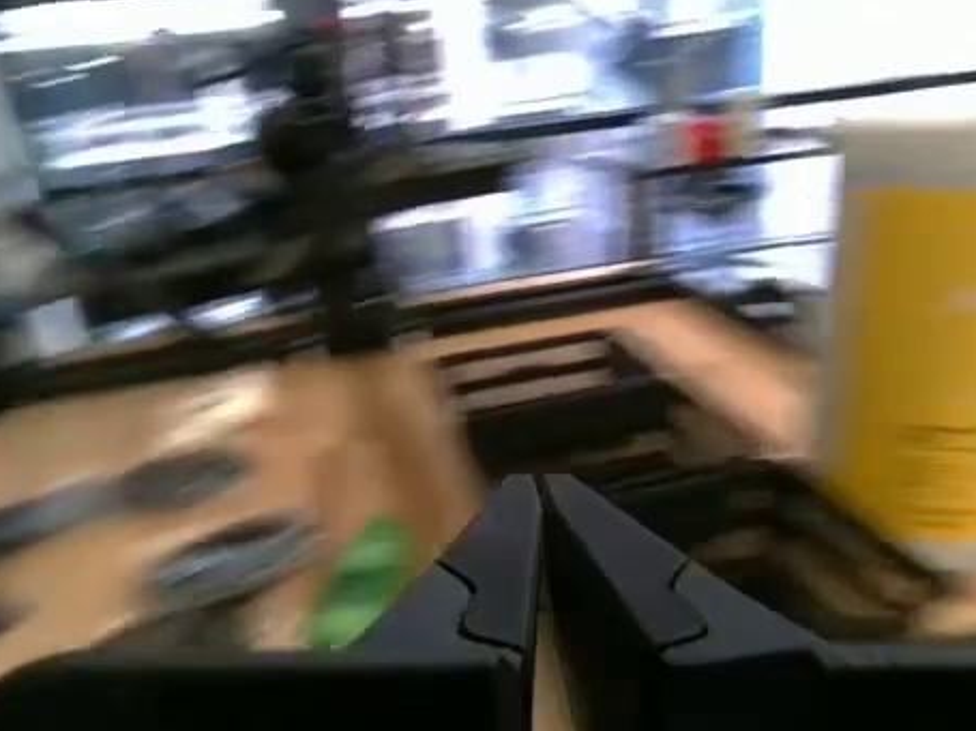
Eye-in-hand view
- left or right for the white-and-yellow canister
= right
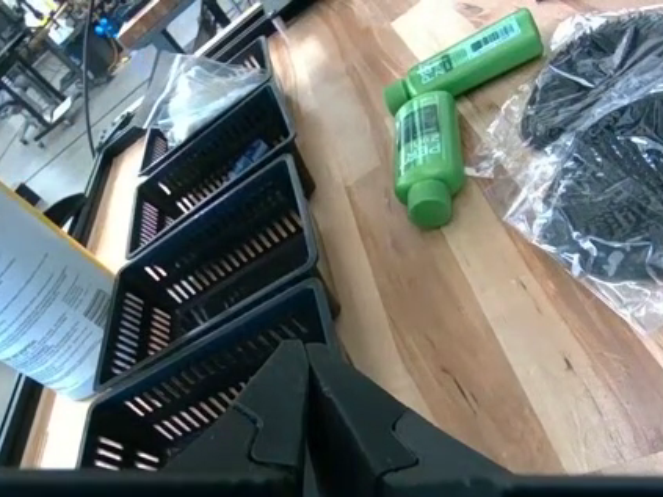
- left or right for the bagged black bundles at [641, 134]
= right
